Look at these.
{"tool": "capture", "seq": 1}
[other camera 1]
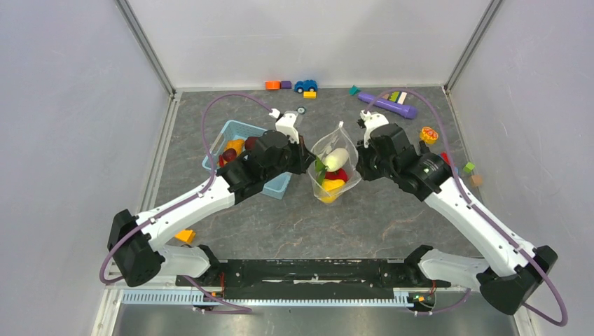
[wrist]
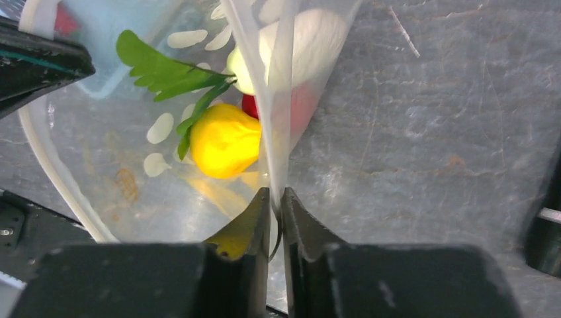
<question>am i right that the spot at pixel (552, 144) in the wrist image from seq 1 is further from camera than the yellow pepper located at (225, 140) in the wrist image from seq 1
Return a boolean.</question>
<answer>true</answer>
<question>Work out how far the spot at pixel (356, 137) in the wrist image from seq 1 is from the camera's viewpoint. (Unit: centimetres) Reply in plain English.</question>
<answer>It's about 35.7 cm away.</answer>
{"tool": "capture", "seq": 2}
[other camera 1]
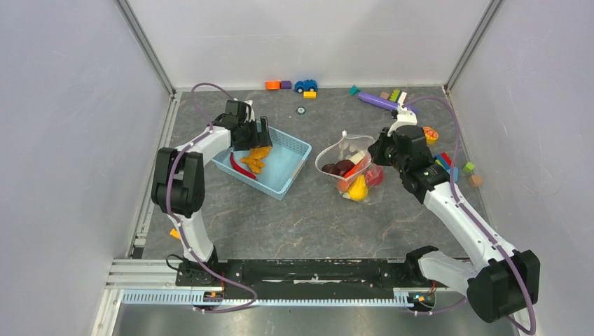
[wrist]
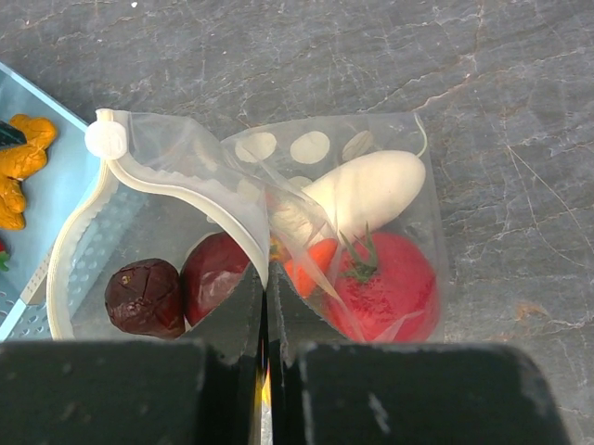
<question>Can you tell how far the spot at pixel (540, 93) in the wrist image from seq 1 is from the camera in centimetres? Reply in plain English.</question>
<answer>The spot at pixel (540, 93) in the wrist image from seq 1 sits about 33.1 cm away.</answer>
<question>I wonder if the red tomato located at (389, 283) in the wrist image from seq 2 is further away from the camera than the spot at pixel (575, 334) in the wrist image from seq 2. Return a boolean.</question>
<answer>false</answer>
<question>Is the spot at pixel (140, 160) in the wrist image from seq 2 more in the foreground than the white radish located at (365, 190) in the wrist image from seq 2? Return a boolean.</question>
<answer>true</answer>
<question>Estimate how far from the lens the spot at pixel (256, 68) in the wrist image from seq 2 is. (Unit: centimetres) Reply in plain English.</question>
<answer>The spot at pixel (256, 68) in the wrist image from seq 2 sits about 37.4 cm away.</answer>
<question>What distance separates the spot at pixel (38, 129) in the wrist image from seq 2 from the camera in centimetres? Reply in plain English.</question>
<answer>40.0 cm or so.</answer>
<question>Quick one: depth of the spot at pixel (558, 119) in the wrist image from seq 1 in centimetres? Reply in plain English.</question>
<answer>Depth: 33.1 cm.</answer>
